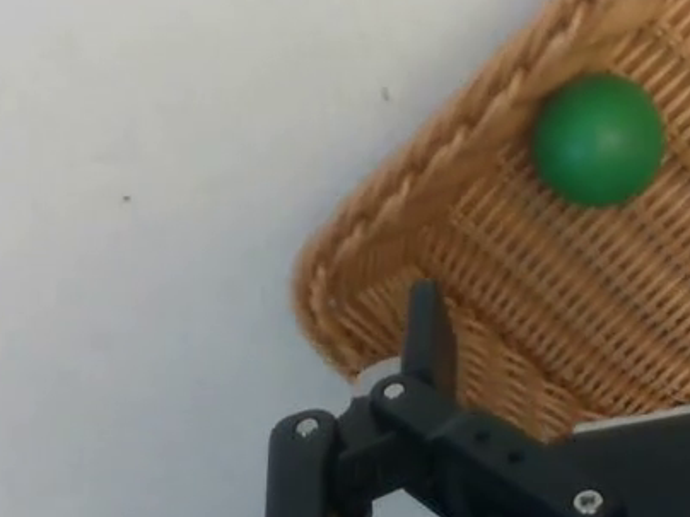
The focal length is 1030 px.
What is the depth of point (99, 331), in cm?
45.3
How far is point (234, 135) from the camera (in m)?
0.394
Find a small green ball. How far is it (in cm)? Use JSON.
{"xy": [600, 139], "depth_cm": 33.0}
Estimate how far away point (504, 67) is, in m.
0.311
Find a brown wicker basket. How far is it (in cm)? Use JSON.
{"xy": [461, 202], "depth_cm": 38.9}
